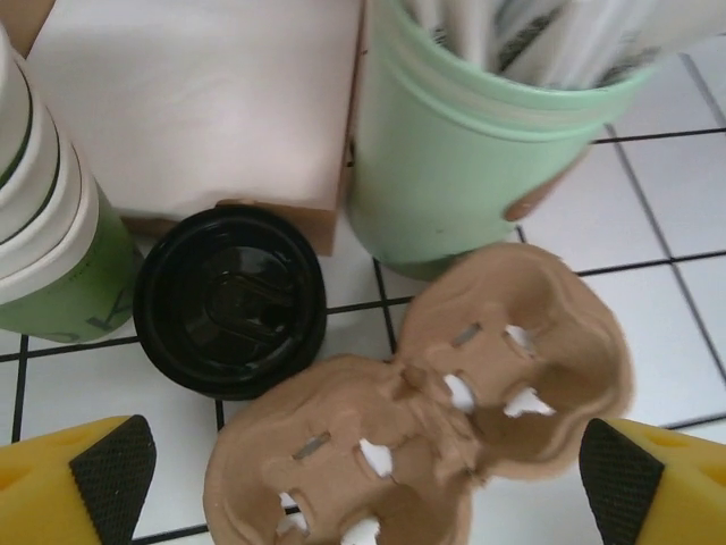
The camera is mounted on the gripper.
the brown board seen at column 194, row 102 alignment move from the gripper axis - left by 10.5 cm, then up by 4.5 cm
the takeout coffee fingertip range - 15.6 cm
